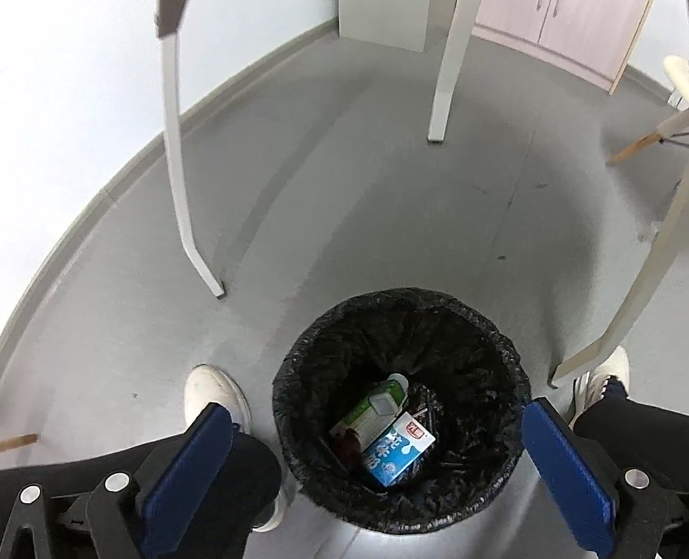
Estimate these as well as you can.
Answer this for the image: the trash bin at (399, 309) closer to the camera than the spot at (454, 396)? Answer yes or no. yes
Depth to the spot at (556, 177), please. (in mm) 833
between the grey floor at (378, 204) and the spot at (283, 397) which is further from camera grey floor at (378, 204)
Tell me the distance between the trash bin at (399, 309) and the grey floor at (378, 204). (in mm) 441
